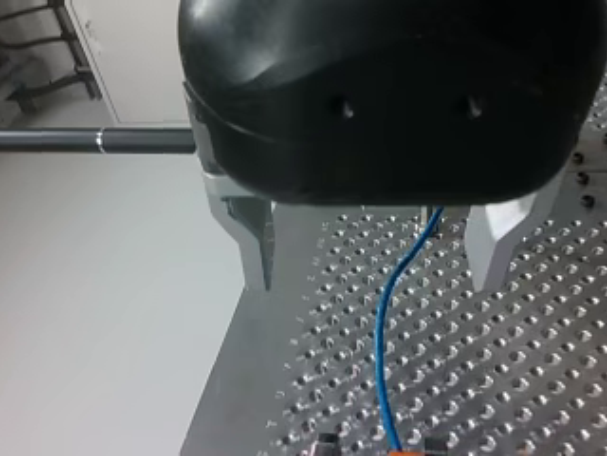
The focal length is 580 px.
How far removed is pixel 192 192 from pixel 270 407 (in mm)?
1497

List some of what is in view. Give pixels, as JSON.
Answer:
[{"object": "blue cable", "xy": [382, 361]}]

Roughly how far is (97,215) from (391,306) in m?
1.538

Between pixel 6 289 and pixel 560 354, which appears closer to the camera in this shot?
pixel 560 354

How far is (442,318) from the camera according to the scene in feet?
1.252

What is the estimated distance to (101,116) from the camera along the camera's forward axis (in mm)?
2196

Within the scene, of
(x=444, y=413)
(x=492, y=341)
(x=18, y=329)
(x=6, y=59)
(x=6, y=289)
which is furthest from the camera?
(x=6, y=59)

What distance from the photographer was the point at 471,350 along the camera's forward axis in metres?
0.358

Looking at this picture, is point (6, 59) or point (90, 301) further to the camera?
point (6, 59)

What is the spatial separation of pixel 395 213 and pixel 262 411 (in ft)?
0.659

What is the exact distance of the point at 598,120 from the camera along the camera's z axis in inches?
21.08

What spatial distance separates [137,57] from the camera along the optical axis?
6.229 feet

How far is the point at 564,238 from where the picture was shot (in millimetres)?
423

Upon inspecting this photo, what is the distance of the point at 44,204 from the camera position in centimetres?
186.0

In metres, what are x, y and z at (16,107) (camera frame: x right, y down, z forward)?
(-1.095, -0.459, 2.271)

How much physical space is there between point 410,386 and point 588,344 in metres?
0.114

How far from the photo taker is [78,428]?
1233mm

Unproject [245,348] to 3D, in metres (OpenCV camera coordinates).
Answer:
(-0.039, 0.081, 0.386)
